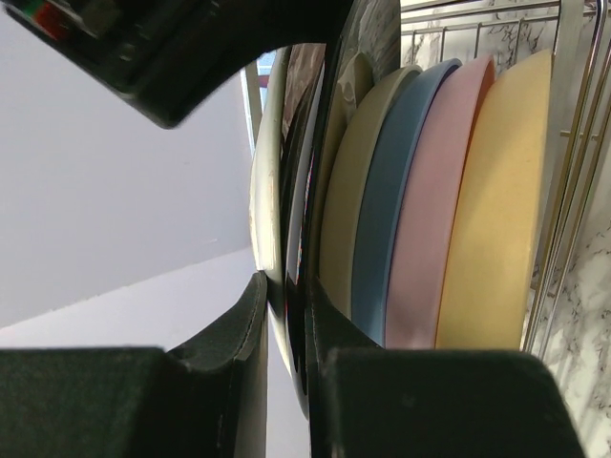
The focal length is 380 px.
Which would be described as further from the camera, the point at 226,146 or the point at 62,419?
the point at 226,146

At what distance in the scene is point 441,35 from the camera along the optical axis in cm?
30.1

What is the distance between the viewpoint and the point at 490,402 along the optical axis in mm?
31

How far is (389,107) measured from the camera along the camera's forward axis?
0.16 meters

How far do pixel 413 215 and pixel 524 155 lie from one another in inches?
1.52

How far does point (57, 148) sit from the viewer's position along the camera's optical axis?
0.58 meters

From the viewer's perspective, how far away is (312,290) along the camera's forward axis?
0.12 m

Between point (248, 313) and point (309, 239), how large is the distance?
3.7 centimetres

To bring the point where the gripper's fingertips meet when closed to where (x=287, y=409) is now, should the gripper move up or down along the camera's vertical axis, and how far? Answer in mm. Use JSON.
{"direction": "down", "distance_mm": 204}

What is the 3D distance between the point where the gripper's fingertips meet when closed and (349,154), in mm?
57

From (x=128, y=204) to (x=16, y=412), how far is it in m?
0.71

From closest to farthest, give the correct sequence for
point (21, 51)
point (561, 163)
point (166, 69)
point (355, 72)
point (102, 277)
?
1. point (166, 69)
2. point (355, 72)
3. point (561, 163)
4. point (21, 51)
5. point (102, 277)

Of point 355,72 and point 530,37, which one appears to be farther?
point 530,37

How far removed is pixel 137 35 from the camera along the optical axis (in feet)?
0.28

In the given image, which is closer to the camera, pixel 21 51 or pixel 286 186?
pixel 286 186

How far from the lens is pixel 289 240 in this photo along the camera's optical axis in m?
0.13

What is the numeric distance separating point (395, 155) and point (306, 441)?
0.40 m

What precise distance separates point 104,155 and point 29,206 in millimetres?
140

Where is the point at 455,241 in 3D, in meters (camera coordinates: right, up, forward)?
(0.048, -0.003, 0.120)

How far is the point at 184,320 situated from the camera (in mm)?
629

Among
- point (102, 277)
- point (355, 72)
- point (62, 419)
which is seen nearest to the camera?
point (62, 419)

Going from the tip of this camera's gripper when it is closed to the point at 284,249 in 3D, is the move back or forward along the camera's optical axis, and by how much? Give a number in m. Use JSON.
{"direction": "back", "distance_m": 0.023}

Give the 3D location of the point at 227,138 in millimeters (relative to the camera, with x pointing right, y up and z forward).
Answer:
(-157, 185, 729)

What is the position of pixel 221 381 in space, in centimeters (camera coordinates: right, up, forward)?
(-1.2, -2.1, 5.3)

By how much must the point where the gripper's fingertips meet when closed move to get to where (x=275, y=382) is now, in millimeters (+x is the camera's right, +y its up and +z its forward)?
(-38, -184, 361)

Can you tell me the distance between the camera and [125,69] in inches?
3.41

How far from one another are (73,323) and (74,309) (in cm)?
4.2
